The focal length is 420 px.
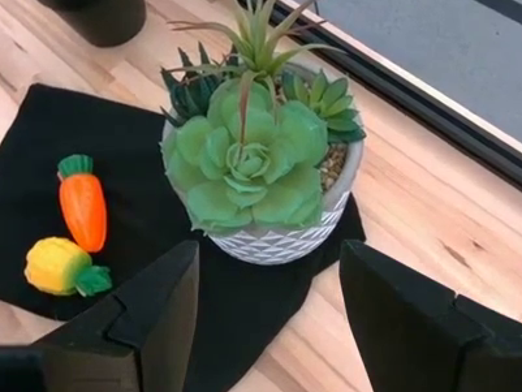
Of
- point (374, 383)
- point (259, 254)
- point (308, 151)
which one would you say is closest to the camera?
point (374, 383)

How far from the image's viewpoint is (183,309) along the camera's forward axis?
8.3 cm

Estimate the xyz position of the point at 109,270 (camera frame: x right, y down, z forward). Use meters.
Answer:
(-0.135, 0.066, 0.372)

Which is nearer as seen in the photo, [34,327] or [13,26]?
[34,327]

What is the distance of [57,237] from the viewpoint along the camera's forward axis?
36.6cm

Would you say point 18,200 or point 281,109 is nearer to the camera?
point 281,109

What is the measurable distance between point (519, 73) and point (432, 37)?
300 mm

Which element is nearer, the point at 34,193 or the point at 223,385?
the point at 223,385

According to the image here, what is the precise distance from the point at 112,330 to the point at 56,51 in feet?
1.680

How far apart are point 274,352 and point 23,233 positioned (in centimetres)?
26.1

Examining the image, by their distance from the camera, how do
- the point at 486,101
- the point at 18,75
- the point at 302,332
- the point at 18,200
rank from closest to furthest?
the point at 302,332 → the point at 18,200 → the point at 18,75 → the point at 486,101

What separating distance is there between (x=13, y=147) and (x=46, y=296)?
169 millimetres

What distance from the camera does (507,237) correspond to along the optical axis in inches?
15.08

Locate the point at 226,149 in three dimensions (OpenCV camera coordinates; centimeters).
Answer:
(-2.0, -2.7, 24.5)

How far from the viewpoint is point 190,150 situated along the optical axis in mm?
243

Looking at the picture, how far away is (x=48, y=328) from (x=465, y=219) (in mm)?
387

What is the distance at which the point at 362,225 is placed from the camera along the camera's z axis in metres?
0.387

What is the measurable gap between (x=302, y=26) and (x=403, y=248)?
0.245 metres

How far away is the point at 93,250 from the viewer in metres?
0.371

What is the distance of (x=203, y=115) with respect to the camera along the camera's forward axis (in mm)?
256

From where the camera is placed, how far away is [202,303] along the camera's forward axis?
360 millimetres

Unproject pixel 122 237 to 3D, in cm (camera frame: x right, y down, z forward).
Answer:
(-12.9, 3.9, 38.6)

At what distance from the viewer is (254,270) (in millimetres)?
372
